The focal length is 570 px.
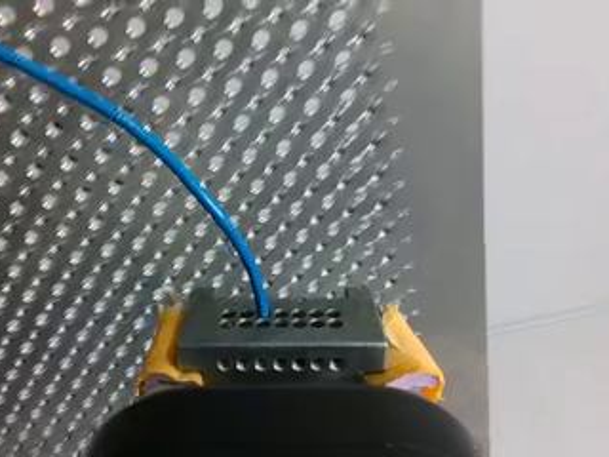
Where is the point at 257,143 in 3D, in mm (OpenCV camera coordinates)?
(-27, -48, 325)

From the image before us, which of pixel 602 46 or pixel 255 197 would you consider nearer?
pixel 255 197

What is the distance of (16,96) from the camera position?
0.298 meters

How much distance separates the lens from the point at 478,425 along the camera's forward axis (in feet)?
1.521

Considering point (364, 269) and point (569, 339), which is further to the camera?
point (569, 339)

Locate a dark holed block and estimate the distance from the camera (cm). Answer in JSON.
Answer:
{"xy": [284, 330], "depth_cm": 11.1}

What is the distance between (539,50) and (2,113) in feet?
2.650

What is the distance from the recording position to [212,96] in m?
0.309

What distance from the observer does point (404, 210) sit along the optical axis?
0.357 metres

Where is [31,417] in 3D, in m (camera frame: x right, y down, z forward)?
(-0.203, 0.141, 0.414)

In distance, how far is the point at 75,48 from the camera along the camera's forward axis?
0.949 feet

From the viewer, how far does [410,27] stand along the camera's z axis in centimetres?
30.2

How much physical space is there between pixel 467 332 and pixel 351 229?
4.88 inches

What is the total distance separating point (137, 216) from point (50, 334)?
0.369ft

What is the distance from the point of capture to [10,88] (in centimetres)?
29.6

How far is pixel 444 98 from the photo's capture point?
32.3 centimetres

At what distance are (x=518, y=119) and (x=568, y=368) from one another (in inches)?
20.44

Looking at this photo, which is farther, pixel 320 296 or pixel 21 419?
pixel 21 419
